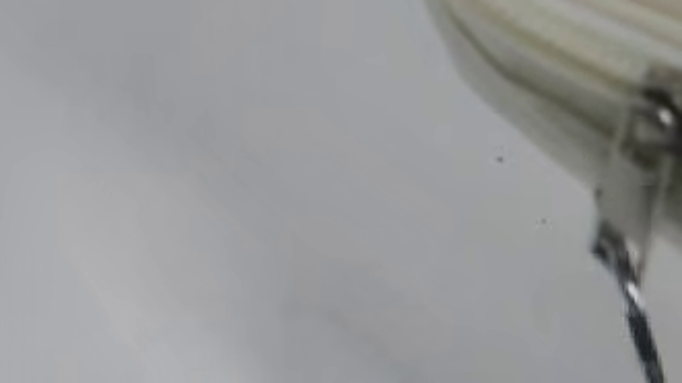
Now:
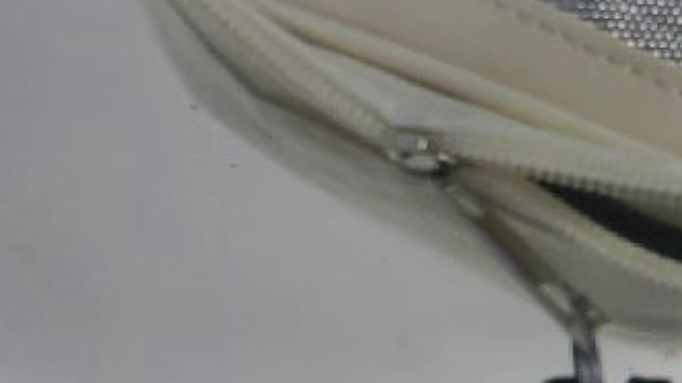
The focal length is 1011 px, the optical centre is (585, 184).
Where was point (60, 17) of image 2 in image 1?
[389, 89]
